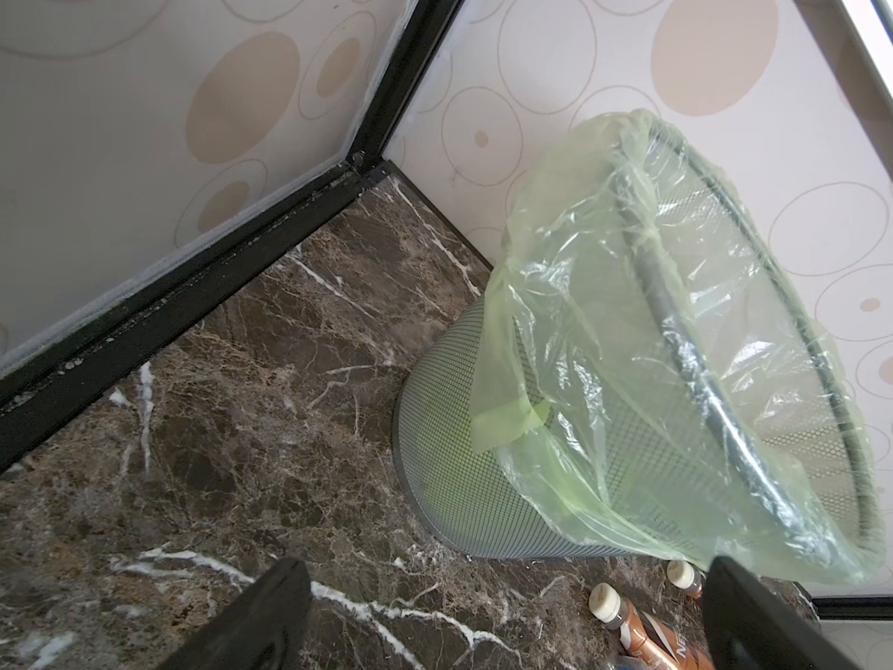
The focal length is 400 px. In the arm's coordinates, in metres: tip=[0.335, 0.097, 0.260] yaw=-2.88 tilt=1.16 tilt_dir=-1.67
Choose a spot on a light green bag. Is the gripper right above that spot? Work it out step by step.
Light green bag: at (687, 445)
Going straight down, the gripper lands at: (254, 615)
Error right in the picture ≈ 0.080 m
Error up in the picture ≈ 0.046 m
Picture right, in the arm's axes = (cos(yaw), sin(yaw)) = (cos(-2.88), sin(-2.88)) = (-0.966, -0.259)
Picture up, in the arm's axes = (-sin(yaw), cos(yaw)) = (0.259, -0.966)
Move = error right × picture right + error up × picture up = 0.080 × (-0.966, -0.259) + 0.046 × (0.259, -0.966) = (-0.065, -0.065) m
Goal = tip + move = (0.335, 0.097) + (-0.065, -0.065) = (0.270, 0.032) m
Length of the move = √((-0.065)² + (-0.065)²) = 0.092 m
Lined up (within 0.02 m)? 0.092 ≥ 0.02, so no
